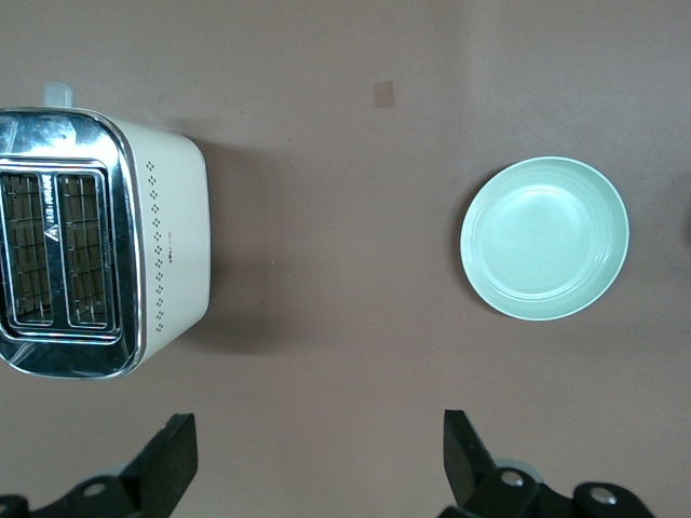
Along the tool axis, the mint-green plate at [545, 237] sits beyond the tool tip by 0.358 metres.
The move that takes the tool tip to the cream toaster, in its own frame, is 0.209 metres left, 0.062 metres up and 0.212 metres forward.
The mint-green plate is positioned to the gripper's right.
